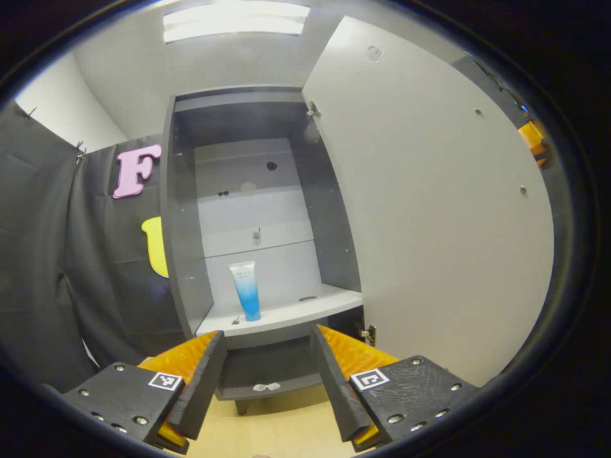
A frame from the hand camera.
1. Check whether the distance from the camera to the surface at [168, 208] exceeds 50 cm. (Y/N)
N
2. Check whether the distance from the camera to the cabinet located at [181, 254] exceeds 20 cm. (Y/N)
Y
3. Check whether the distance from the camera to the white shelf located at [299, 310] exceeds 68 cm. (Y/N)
N
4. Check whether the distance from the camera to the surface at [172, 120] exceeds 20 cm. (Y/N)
Y
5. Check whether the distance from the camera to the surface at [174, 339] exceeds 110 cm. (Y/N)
N
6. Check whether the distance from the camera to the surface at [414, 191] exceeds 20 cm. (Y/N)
Y
